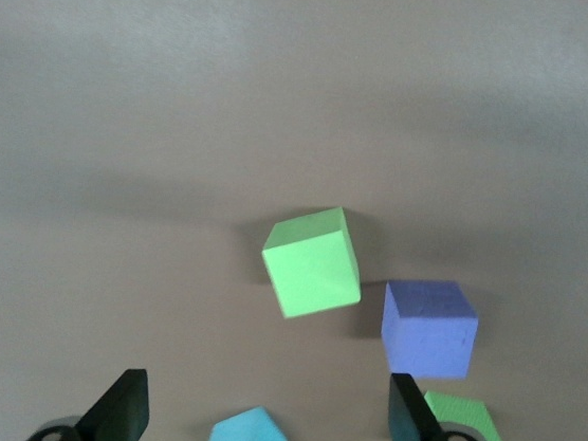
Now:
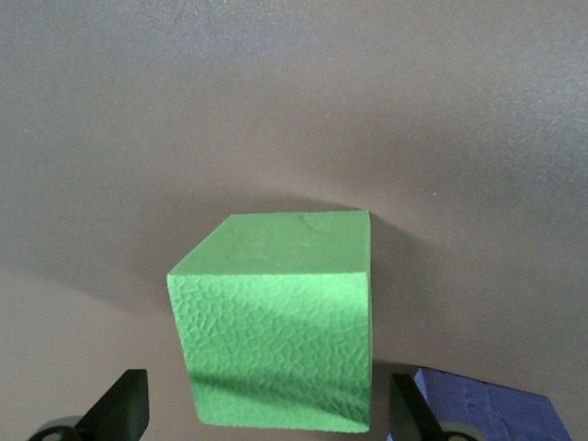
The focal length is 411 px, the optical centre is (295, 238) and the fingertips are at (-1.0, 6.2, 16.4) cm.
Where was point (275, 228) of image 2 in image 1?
[299, 224]
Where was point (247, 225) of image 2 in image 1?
[285, 226]
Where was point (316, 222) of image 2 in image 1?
[316, 217]
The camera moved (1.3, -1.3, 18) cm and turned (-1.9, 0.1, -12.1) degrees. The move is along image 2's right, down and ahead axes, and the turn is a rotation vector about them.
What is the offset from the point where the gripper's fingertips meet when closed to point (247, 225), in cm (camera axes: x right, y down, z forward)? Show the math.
Match in image 1: (285, 226)
Lens distortion: small
Without the rotation = (285, 226) rotated by (1.9, -0.1, 12.1) degrees = (288, 211)
Shift in x = 288 - 247 = 41 px
Pixels from centre = 288 - 295 = -7 px
Depth = (focal length * move right - pixels from centre * move ahead) / shift = (411 * 1.3 - (-7) * 18) / 41 = (534.3 - (-126)) / 41 = 660.3 / 41 = 16.1 cm
Right of the camera = (x - centre x) * depth / focal length = (247 - 295) * 16.1 / 411 = -1.9 cm
Down from the camera = (y - centre y) * depth / focal length = (225 - 238) * 16.1 / 411 = -0.5 cm
Offset = (right, down, depth) - fingertips = (-1.9, -0.5, 16.1) - (-1.0, 6.2, 16.4) = (-0.9, -6.7, -0.3) cm
Between the fingers? no
